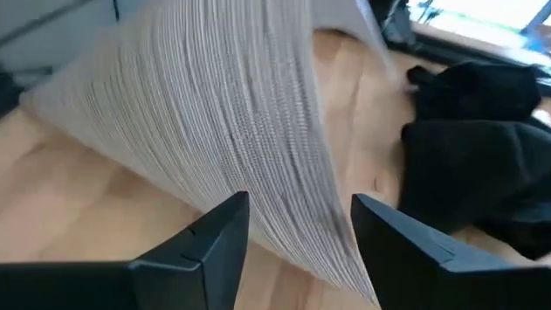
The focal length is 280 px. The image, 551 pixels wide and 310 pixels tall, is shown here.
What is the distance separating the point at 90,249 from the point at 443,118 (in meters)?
0.423

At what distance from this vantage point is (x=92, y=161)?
0.270 m

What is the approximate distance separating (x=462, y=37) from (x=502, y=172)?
1.525 ft

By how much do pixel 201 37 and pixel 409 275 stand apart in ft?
0.422

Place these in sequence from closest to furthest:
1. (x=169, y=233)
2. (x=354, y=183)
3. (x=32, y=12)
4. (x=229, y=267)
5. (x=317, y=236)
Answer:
(x=229, y=267), (x=317, y=236), (x=169, y=233), (x=354, y=183), (x=32, y=12)

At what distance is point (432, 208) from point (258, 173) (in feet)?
0.724

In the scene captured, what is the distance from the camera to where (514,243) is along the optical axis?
259 millimetres

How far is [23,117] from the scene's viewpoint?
0.290m

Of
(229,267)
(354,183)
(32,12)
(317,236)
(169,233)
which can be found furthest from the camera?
(32,12)

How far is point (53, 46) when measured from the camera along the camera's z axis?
0.372 meters

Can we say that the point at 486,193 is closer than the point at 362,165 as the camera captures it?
Yes

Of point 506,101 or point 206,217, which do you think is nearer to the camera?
point 206,217

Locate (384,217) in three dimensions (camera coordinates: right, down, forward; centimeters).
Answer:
(3.1, 1.8, 8.1)

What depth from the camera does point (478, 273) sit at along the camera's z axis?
0.161ft

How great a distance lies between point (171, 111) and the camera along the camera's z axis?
149 millimetres

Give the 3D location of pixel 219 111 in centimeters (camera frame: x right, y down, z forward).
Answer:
(-2.7, -2.1, 13.8)

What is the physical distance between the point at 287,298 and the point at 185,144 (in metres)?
0.149

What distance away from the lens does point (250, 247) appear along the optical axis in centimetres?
24.3

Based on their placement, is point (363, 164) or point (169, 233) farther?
point (363, 164)

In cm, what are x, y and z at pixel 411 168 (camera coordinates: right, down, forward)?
(14.3, 1.4, 29.7)

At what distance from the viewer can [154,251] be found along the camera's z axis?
2.45 inches

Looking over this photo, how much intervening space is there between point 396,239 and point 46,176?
29.7 centimetres

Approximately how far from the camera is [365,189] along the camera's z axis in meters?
0.303
